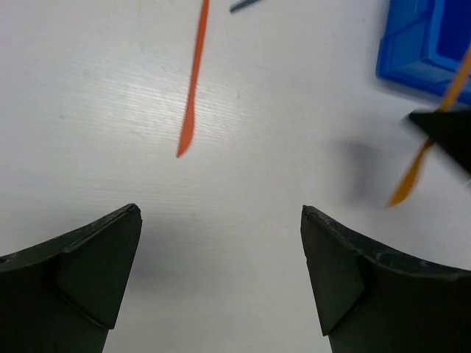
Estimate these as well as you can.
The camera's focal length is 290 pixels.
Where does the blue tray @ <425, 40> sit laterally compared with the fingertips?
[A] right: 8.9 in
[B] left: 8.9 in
A

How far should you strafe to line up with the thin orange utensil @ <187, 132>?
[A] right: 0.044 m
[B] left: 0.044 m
B

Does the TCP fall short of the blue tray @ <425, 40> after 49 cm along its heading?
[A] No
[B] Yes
A

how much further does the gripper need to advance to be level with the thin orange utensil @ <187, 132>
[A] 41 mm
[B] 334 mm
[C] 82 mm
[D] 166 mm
D

